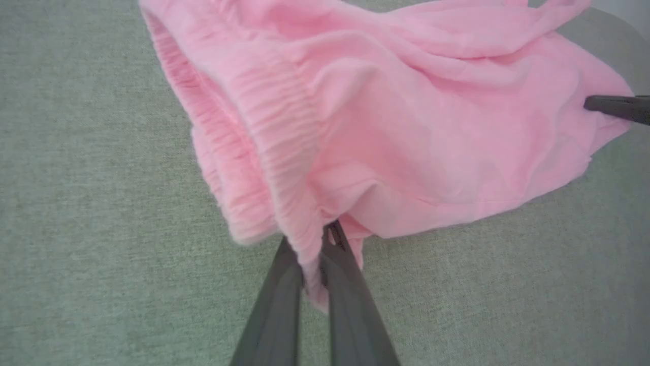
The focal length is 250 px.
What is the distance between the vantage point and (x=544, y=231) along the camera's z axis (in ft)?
0.604

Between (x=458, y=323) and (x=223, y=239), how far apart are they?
0.149 metres

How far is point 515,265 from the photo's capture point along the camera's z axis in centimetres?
17.1

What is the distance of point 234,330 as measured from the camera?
118 millimetres

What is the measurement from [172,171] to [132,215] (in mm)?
27

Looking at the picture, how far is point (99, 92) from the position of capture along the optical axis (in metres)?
0.126

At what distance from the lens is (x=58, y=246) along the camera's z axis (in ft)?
0.348

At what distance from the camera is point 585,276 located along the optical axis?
0.629 feet

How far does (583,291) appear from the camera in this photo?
0.188 metres

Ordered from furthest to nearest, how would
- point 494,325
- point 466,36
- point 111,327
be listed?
point 466,36
point 494,325
point 111,327

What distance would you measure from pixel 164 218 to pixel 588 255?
31.1cm

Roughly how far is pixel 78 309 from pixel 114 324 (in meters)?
0.016

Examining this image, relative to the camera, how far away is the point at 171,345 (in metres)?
0.111

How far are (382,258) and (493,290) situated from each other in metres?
0.086

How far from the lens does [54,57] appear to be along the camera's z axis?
0.408 feet

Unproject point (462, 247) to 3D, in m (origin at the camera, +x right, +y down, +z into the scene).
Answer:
(0.090, 0.035, 0.162)

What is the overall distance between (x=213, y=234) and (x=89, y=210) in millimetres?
57

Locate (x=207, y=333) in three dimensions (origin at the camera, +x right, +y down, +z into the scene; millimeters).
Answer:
(-56, 66, 115)

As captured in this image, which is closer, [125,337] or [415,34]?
[125,337]

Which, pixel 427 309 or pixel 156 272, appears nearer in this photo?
pixel 156 272

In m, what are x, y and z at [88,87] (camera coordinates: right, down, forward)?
(-0.126, -0.057, 0.125)

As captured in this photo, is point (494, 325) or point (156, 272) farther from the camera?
point (494, 325)

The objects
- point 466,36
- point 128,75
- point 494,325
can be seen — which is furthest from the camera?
point 466,36
